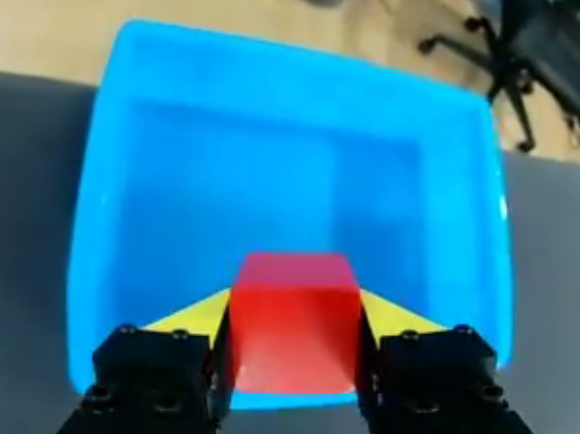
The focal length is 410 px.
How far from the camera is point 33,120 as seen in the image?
206mm

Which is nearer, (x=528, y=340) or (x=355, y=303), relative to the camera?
(x=355, y=303)

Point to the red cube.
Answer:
(295, 323)

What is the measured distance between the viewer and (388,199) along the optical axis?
0.914 feet

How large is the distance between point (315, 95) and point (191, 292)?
5.26 inches

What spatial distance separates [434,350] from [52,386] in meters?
0.20

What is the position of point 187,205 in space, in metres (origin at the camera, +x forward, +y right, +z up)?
(0.231, -0.059, 0.006)

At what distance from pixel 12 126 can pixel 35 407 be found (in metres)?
0.17

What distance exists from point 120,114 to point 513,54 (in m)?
1.12

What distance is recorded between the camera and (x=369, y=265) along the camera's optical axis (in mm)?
266

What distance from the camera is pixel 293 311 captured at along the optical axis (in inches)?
4.56

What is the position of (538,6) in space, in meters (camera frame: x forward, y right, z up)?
(0.834, 0.676, 0.531)

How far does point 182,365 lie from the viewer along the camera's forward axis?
0.282 ft

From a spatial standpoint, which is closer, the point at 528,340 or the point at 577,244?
the point at 528,340

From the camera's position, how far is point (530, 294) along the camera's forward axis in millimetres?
320

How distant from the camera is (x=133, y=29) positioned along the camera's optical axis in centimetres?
16.5

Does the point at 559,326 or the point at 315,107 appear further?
the point at 559,326

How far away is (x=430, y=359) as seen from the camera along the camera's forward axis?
8.9 centimetres
